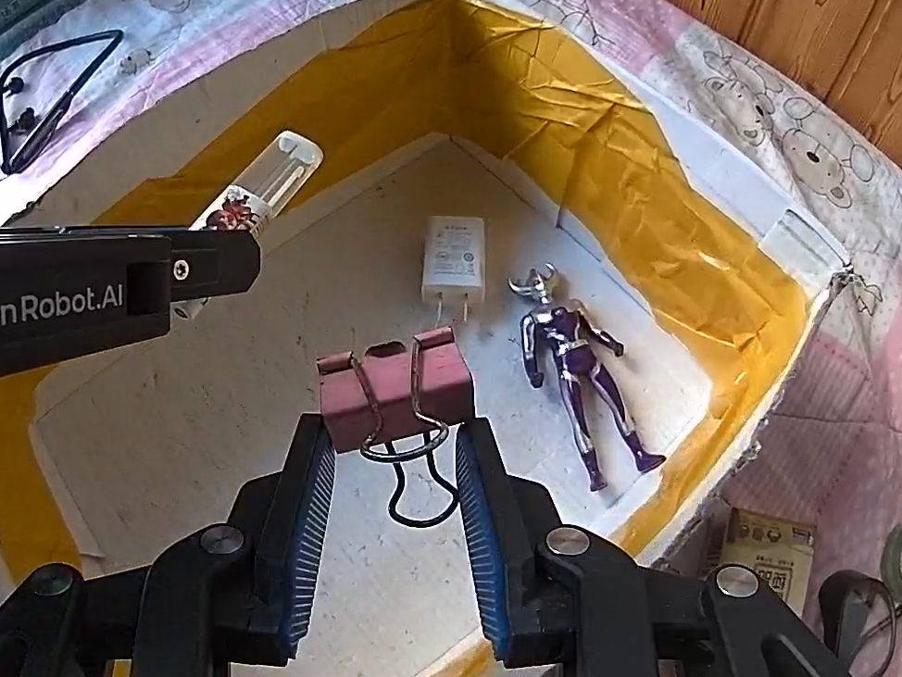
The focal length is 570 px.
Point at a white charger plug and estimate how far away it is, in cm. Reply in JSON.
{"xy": [454, 260], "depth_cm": 27.8}
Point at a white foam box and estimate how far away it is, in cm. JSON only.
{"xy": [616, 177], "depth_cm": 24.5}
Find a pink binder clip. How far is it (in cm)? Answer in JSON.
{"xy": [394, 385], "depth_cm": 11.9}
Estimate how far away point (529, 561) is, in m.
0.074
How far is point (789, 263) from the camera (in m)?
0.177
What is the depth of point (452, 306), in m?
0.284
